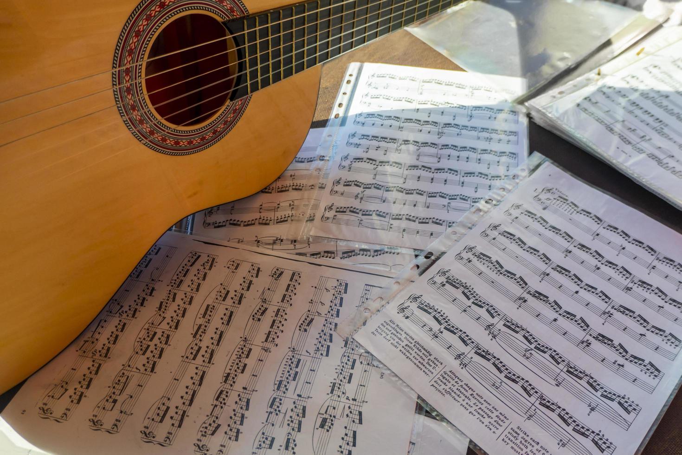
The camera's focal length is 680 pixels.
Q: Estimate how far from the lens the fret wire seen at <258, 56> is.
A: 53cm.
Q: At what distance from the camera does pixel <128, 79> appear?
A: 47cm.
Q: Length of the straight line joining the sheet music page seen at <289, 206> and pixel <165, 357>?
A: 17cm.
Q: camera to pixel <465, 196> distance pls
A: 60cm.
